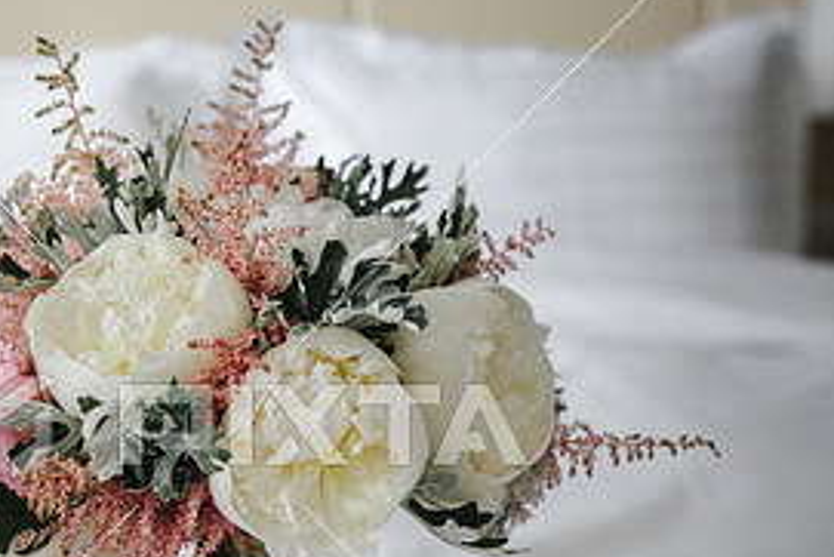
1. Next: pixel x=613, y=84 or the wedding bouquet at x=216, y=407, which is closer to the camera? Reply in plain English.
In this photo, of pixel x=613, y=84 and the wedding bouquet at x=216, y=407, the one closer to the camera is the wedding bouquet at x=216, y=407.
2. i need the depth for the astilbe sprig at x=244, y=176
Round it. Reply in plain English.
The astilbe sprig at x=244, y=176 has a depth from the camera of 59 centimeters.
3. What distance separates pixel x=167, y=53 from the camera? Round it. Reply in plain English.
The z-distance from the camera to pixel x=167, y=53 is 163 centimeters.
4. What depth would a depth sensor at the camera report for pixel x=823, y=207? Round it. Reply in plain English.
Measured from the camera, pixel x=823, y=207 is 196 centimeters away.
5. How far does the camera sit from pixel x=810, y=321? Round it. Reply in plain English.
Looking through the camera, pixel x=810, y=321 is about 121 centimeters away.
